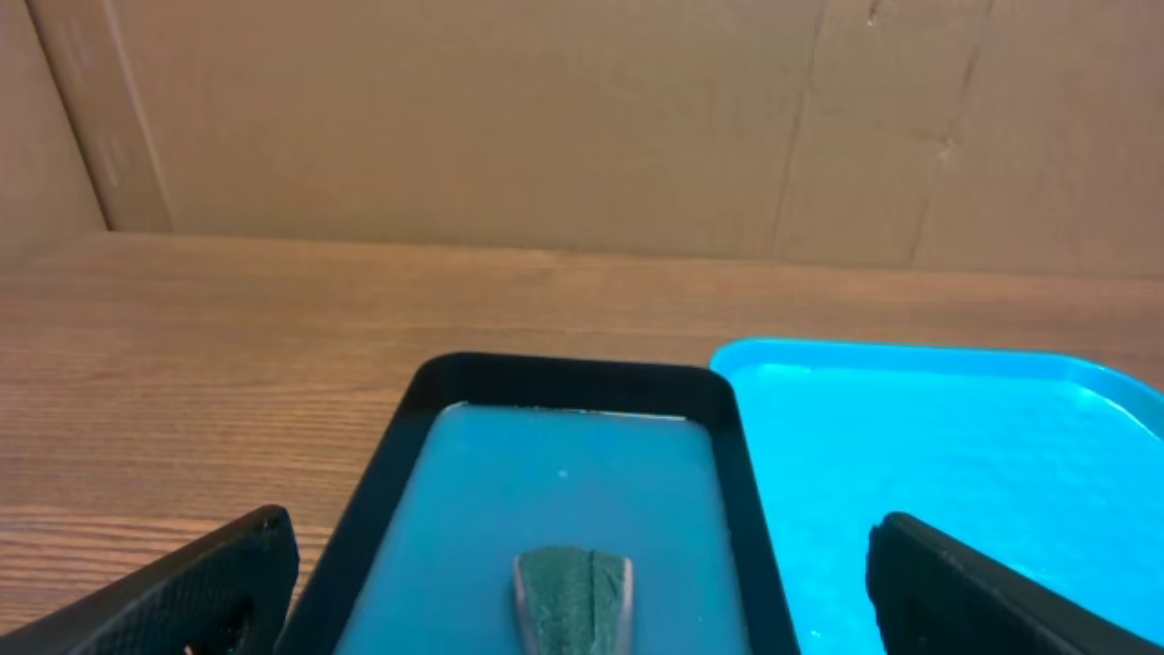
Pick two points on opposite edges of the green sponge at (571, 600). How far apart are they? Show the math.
True size ≈ 4.7 cm
Edge pixels: (517, 600), (630, 600)
Size in pixels = 630 - 517 = 113 px
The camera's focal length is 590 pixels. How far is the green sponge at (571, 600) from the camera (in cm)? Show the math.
Depth = focal length · true size / size in pixels = 590 · 4.7 / 113 = 24.5 cm
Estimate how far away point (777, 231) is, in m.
0.598
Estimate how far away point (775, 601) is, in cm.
23.4
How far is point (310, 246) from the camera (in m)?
0.604
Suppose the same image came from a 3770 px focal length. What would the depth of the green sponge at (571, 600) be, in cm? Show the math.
Depth = focal length · true size / size in pixels = 3770 · 4.7 / 113 = 156.8 cm
